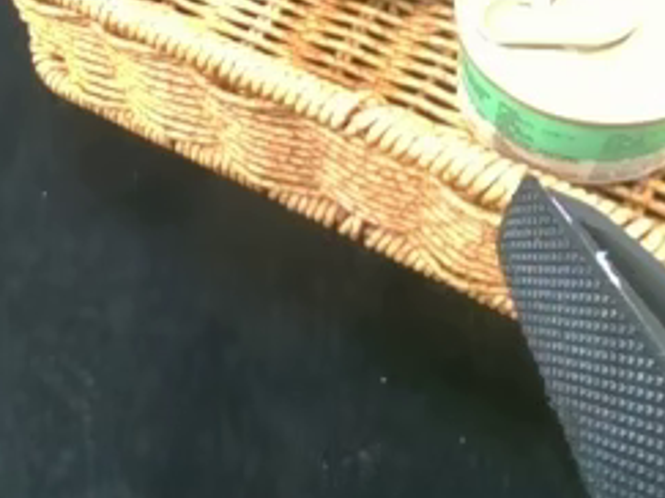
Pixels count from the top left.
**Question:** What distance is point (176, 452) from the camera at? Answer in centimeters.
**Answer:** around 23.2cm

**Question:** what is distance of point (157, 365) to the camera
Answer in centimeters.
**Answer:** around 24.2cm

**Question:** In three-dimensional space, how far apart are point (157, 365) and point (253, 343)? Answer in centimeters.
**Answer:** around 2.7cm

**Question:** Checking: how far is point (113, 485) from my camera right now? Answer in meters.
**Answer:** around 0.229m

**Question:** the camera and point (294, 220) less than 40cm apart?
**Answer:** yes

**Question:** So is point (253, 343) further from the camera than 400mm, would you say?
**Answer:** no

